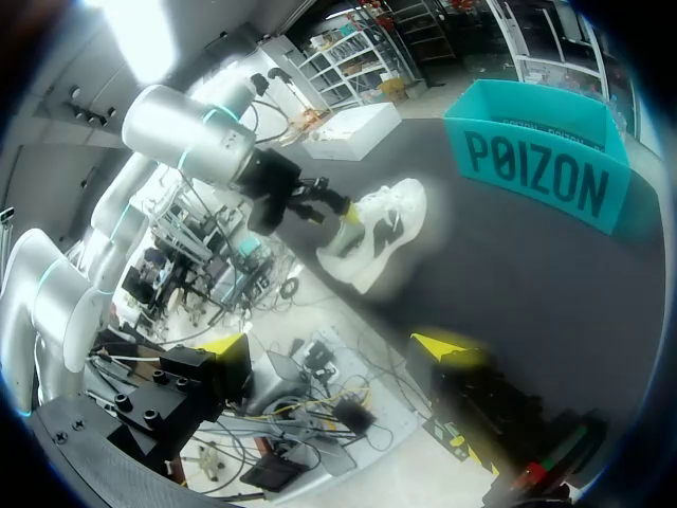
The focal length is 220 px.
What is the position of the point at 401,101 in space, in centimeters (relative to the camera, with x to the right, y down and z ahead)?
(111.0, -248.8, 282.1)

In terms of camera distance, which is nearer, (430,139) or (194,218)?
(430,139)

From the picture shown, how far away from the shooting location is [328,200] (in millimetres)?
320

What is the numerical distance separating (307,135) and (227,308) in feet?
5.877

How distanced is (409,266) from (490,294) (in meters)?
0.165

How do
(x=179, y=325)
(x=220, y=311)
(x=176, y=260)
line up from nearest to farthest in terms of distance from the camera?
1. (x=176, y=260)
2. (x=220, y=311)
3. (x=179, y=325)

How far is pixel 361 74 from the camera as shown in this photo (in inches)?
122.58

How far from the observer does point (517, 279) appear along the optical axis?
10.46 inches

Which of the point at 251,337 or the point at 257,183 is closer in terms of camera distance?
the point at 257,183

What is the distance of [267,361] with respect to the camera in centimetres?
105.5

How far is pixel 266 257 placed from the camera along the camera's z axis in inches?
85.17

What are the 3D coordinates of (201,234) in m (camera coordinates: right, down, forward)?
(-2.124, -0.363, 3.197)

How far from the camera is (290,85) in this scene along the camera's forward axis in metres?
3.971

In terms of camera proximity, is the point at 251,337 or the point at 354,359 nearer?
the point at 354,359

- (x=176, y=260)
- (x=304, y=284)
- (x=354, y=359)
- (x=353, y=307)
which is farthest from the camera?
(x=176, y=260)

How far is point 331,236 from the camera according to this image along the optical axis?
1.962ft

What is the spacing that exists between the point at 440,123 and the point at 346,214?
0.602 metres

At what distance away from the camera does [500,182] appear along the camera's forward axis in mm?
354

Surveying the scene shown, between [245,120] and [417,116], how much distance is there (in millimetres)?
3452

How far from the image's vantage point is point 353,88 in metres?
3.593

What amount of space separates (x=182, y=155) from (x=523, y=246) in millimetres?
530

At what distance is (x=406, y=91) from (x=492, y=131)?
353.2 cm

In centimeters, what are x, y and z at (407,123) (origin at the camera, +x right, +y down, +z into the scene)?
(29.8, -52.5, 73.2)
